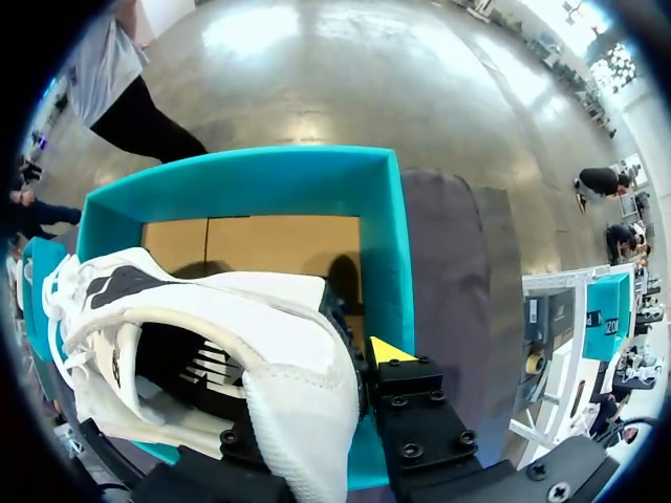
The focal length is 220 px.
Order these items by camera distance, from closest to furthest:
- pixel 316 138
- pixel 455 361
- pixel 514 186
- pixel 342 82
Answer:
pixel 455 361 < pixel 316 138 < pixel 342 82 < pixel 514 186

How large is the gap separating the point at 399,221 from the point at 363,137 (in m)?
1.29

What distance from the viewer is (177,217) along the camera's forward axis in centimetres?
24.0

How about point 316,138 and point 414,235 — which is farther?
point 316,138

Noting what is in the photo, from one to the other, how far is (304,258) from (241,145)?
124.4 cm

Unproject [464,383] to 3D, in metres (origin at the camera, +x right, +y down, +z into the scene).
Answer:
(0.186, 0.204, 0.281)

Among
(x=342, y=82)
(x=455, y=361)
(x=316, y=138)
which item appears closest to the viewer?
(x=455, y=361)

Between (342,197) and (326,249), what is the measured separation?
74mm

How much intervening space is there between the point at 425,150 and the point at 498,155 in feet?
2.62

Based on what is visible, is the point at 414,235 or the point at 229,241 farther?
the point at 414,235

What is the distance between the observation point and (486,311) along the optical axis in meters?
0.30

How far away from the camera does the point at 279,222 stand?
0.27 m

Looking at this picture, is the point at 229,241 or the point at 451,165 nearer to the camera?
the point at 229,241

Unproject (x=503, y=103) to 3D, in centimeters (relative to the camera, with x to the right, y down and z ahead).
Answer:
(178.9, -180.0, 161.7)

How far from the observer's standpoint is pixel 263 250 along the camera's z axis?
26.4cm

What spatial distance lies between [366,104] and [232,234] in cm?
148.2

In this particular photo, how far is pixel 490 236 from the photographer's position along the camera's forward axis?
1.059 ft

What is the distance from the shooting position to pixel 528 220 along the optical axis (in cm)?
138.3

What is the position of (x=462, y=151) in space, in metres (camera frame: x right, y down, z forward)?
(0.836, -0.788, 1.349)

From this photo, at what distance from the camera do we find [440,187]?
0.32 m

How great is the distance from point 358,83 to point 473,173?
110.3cm

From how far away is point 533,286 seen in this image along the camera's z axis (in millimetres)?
733

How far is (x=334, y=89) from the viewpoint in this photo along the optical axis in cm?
126.5
